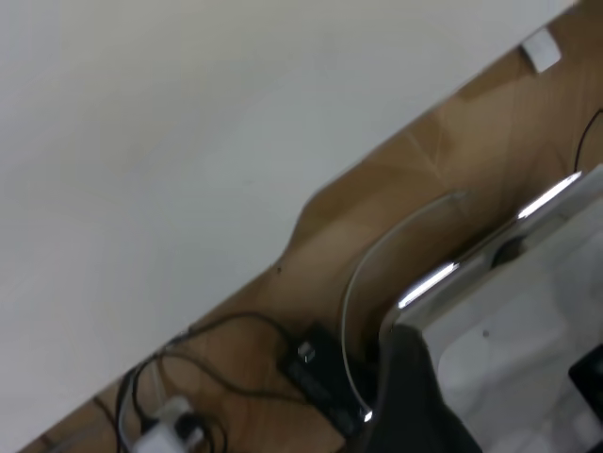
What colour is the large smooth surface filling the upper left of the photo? White
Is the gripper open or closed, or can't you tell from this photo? Can't tell
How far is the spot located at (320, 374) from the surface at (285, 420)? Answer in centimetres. 12.2
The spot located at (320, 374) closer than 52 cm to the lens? nope
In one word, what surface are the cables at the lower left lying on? Floor
